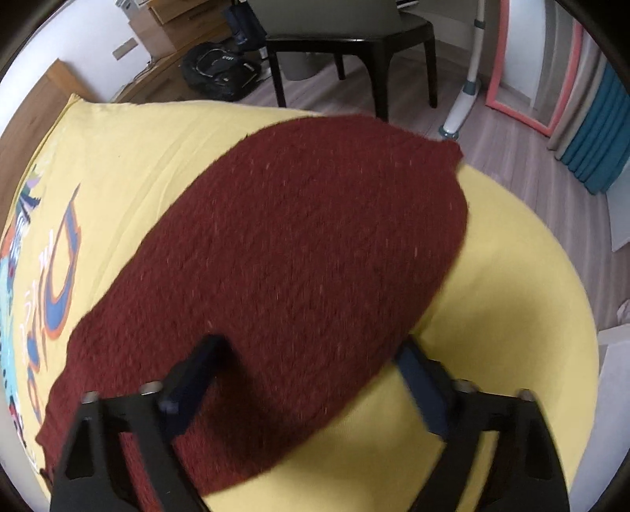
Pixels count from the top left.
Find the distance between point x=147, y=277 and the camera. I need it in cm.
Around 11.8 centimetres
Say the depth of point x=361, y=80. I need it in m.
Around 0.874 metres
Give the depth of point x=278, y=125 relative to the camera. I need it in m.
Around 0.140 metres
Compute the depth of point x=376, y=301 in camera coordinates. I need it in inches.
Around 3.8 inches
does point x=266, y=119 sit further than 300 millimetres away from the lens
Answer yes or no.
No
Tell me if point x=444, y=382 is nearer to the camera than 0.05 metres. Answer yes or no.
No
